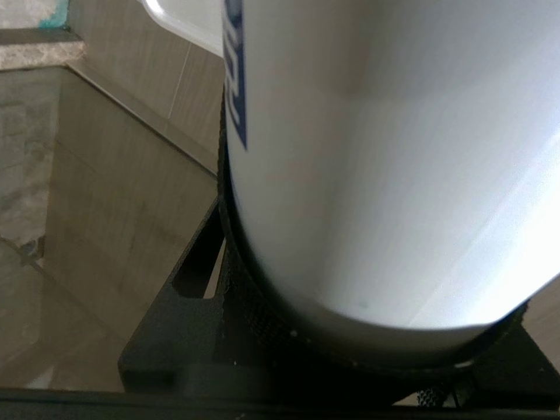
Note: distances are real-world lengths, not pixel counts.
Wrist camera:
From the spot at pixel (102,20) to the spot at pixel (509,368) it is 31.4 inches.
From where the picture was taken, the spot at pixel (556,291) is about 22.0 inches away.
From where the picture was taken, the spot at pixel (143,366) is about 2.7 inches away.
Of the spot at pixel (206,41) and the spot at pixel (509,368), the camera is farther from the spot at pixel (206,41).
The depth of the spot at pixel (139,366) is 2.7 inches.
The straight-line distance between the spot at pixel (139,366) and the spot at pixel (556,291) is 26.3 inches.
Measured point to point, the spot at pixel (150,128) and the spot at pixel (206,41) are 18.4 inches apart.
